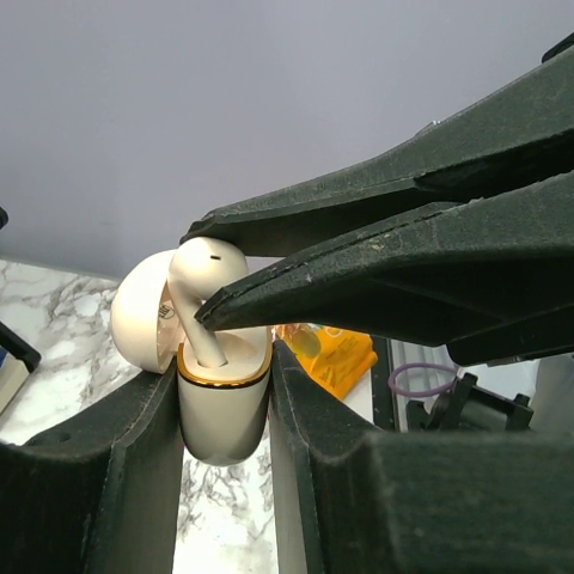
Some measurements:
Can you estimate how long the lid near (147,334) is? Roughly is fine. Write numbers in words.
One inch
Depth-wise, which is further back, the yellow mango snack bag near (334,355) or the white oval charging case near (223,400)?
The yellow mango snack bag
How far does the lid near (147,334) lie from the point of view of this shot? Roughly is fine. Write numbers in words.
Four inches
